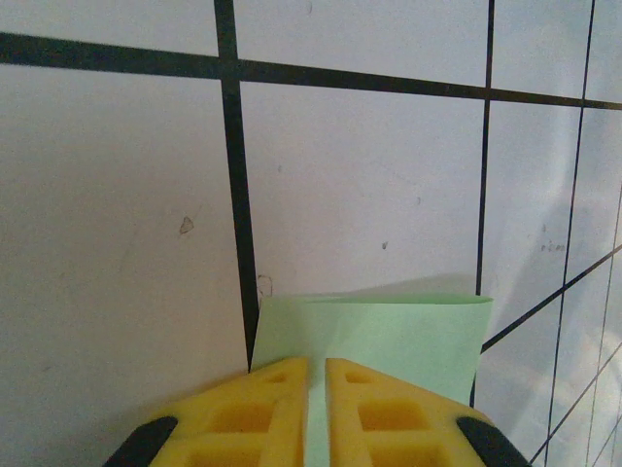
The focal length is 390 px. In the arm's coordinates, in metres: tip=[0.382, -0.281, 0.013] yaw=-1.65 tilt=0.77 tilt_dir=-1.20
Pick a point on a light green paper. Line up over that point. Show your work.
Light green paper: at (422, 340)
Going straight down, the gripper lands at: (307, 371)
Error right in the image ≈ 0.046 m
Error up in the image ≈ -0.004 m
Image right, in the arm's axes = (cos(yaw), sin(yaw)) = (cos(-1.65), sin(-1.65)) = (-0.079, -0.997)
Image up, in the arm's axes = (-sin(yaw), cos(yaw)) = (0.997, -0.079)
Move = error right × image right + error up × image up = 0.046 × (-0.079, -0.997) + (-0.004) × (0.997, -0.079) = (-0.008, -0.046) m
Target = tip + move = (0.382, -0.281) + (-0.008, -0.046) = (0.374, -0.327) m
Distance to move = √((-0.008)² + (-0.046)²) = 0.047 m
Lined up to begin with (within 0.02 m)? 0.047 ≥ 0.02, so no
